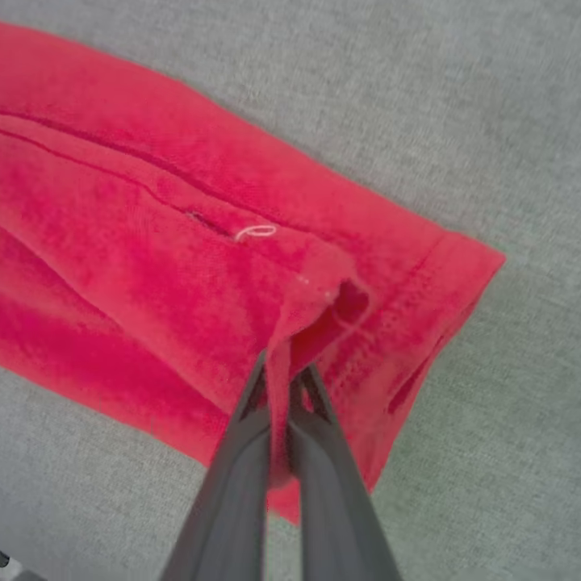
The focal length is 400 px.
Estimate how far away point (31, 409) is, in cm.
17.0
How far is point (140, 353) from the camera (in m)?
0.148
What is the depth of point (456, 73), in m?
0.134
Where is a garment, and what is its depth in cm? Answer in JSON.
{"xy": [109, 235], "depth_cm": 14.4}
